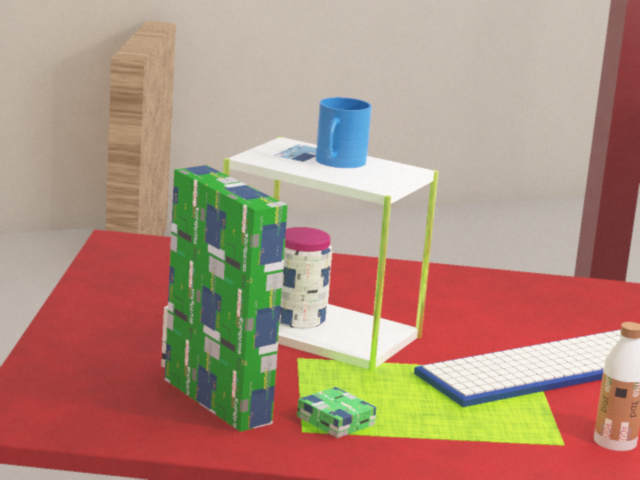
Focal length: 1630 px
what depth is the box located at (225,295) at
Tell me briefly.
About 7.4 feet.
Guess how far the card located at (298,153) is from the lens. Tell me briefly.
The depth is 8.5 feet.
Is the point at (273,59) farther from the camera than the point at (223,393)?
Yes.
